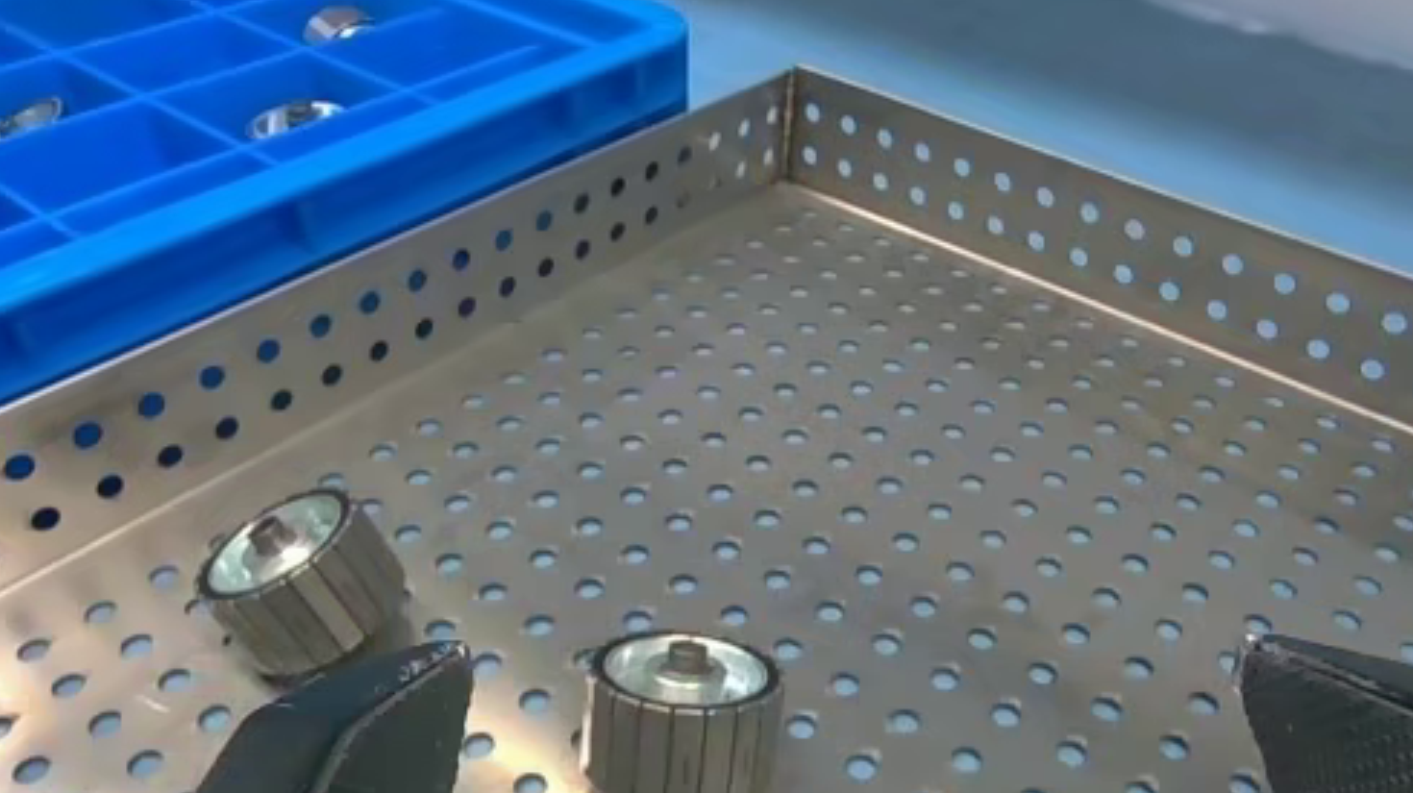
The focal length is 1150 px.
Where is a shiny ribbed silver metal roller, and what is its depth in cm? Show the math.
Location: (304, 581)
Endpoints: (232, 632), (378, 535)
Size in the image = √((378 - 232)² + (632 - 535)²) = 175 px
Real size ≈ 3.6 cm
Depth = focal length × real size / size in the image = 1150 × 3.6 / 175 = 23.7 cm
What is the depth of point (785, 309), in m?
0.372
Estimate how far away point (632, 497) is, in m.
0.305
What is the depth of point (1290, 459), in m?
0.323
